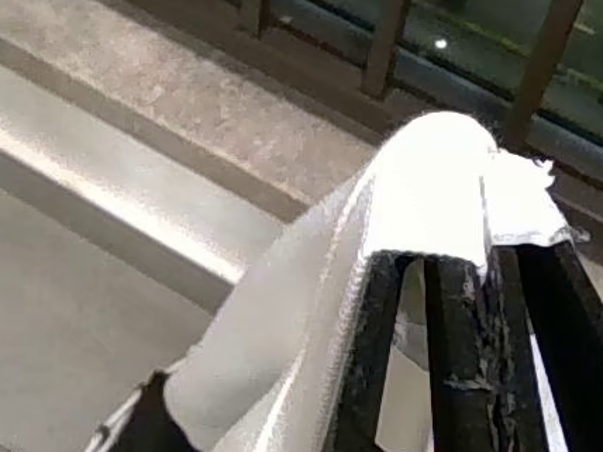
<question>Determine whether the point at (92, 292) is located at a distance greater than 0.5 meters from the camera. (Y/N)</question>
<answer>Y.</answer>
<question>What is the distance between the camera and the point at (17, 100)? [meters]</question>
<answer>1.001 meters.</answer>
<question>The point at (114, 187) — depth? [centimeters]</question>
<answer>100.5 centimeters.</answer>
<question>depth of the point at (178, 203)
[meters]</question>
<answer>0.950 meters.</answer>
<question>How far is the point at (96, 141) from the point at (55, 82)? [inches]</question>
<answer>3.9 inches.</answer>
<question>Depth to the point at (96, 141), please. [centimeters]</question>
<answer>96.2 centimeters.</answer>
